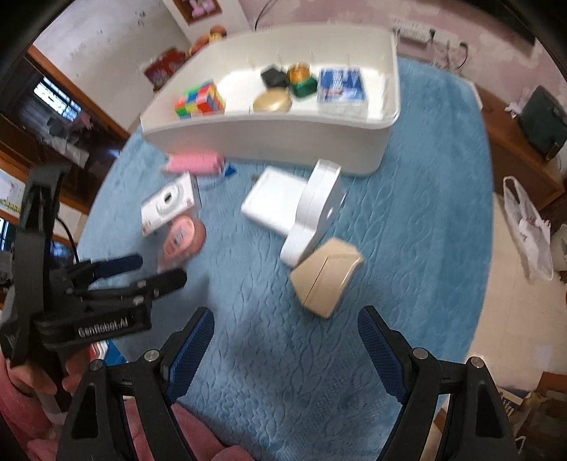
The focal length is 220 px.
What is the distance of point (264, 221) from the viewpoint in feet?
0.610

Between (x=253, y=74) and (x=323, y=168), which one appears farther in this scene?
(x=253, y=74)

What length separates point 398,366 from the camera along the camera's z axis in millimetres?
66

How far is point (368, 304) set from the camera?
0.174 metres

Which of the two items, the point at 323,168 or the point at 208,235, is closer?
the point at 323,168

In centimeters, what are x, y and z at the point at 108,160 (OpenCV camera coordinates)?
(-186.2, -94.2, 156.3)

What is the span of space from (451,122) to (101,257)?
570mm

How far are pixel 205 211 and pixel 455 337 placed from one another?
11.52 inches

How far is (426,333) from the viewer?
0.504 feet

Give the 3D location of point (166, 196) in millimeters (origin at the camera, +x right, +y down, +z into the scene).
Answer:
(-146, -66, 232)

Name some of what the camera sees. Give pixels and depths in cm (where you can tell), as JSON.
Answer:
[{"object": "black adapter", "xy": [274, 76], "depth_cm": 24.9}, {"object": "blue pack", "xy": [342, 87], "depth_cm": 20.1}, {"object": "colour cube", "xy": [200, 99], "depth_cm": 22.6}, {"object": "tan box", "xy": [326, 278], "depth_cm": 16.3}, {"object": "plastic bag", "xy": [528, 227]}, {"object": "gold tin", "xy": [271, 101], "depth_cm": 24.2}]

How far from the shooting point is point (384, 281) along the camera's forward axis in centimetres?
17.6

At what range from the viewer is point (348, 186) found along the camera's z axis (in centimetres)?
20.5

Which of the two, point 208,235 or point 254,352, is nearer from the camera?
point 254,352

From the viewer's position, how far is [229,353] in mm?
189

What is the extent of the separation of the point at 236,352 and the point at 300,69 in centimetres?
34.3

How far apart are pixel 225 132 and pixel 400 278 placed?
0.685 feet

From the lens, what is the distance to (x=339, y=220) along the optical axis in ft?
0.654
